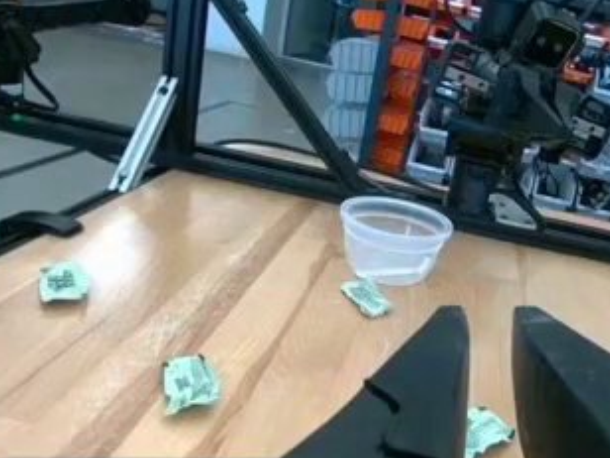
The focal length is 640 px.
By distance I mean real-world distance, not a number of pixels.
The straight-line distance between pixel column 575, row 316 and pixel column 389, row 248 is 18.5 cm.
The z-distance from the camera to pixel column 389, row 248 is 56.3 cm.
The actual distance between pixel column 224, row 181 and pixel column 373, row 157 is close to 204.4 cm.
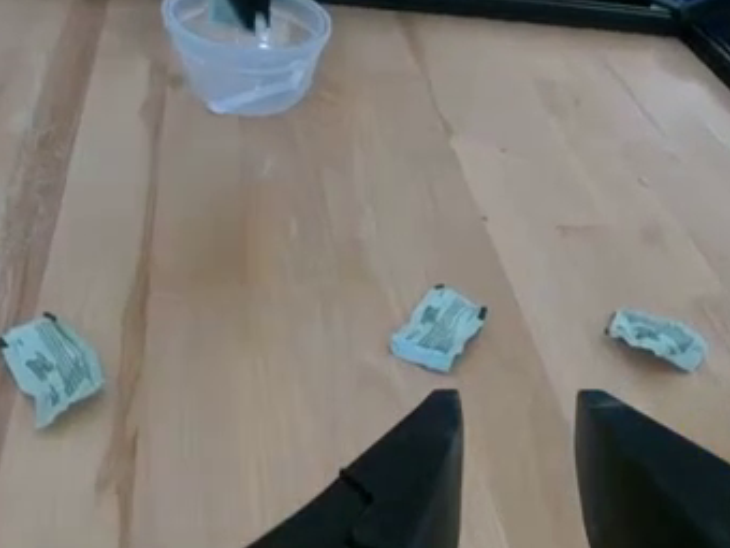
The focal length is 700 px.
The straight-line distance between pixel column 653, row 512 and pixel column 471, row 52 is 57.1 cm.
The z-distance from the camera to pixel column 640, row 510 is 7.4 cm.
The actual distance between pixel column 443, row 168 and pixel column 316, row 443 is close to 22.8 cm.
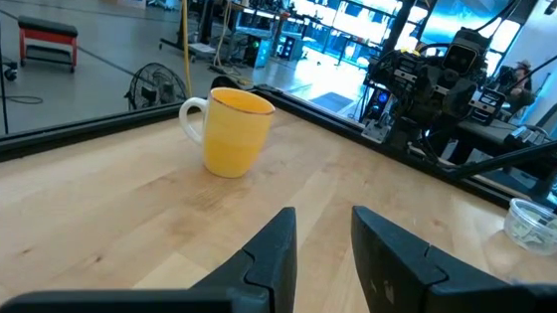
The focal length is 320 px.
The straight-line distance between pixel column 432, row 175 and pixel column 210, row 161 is 51.1 cm.
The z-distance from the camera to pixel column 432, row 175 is 70.1 cm.
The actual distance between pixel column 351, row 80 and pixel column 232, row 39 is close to 177.9 cm.
